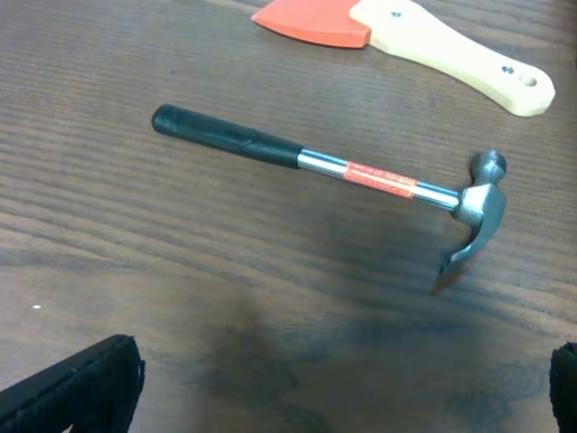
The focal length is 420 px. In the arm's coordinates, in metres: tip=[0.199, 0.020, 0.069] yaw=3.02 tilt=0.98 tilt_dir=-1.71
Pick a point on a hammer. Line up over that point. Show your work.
Hammer: at (473, 206)
Going straight down, the gripper lands at: (338, 403)
Offset right in the picture ~ 0.060 m
Offset up in the picture ~ 0.084 m
Picture right, in the arm's axes = (cos(yaw), sin(yaw)) = (cos(3.02), sin(3.02)) = (-0.993, 0.121)
Picture up, in the arm's axes = (-sin(yaw), cos(yaw)) = (-0.121, -0.993)
Move = offset right * picture right + offset up * picture up = 0.060 * (-0.993, 0.121) + 0.084 * (-0.121, -0.993) = (-0.070, -0.076) m
New position = tip + move = (0.199, 0.020) + (-0.070, -0.076) = (0.129, -0.056) m
Length of the move = sqrt((-0.070)**2 + (-0.076)**2) = 0.103 m
Lined up before moving (within 0.02 m)? 0.103 >= 0.02, so no
